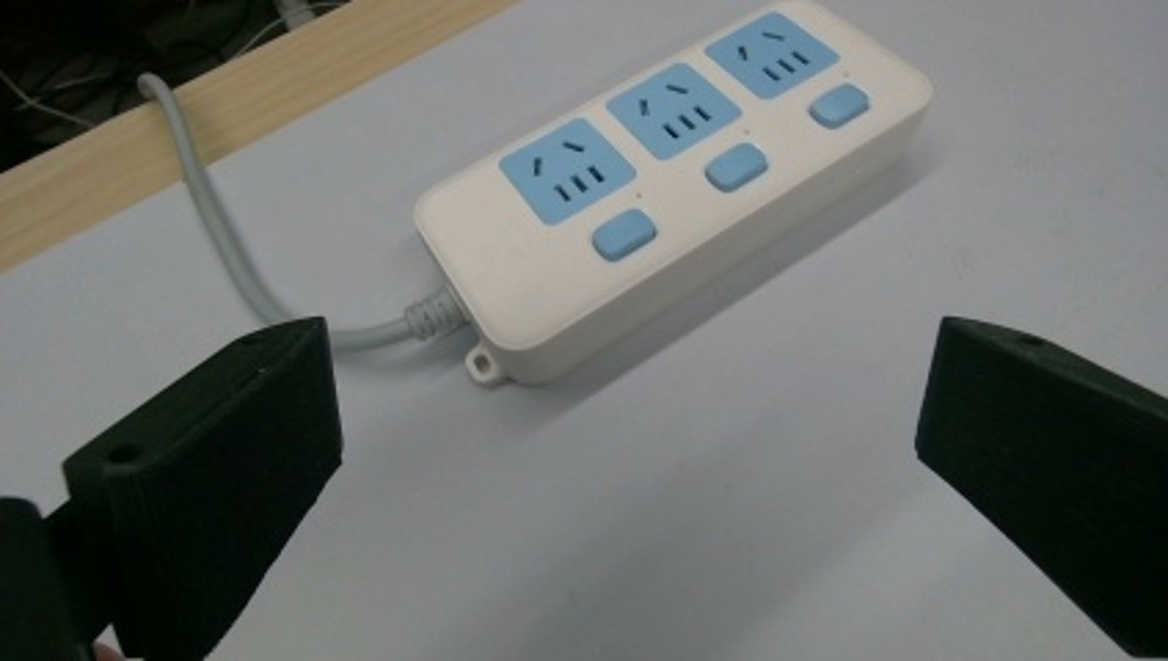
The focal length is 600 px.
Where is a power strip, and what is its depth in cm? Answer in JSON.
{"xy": [610, 213], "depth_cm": 18.2}
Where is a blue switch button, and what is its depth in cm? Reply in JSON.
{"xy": [736, 169], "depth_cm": 18.3}
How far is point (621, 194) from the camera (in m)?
0.185
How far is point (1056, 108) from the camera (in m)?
0.221
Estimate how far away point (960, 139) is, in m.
0.218
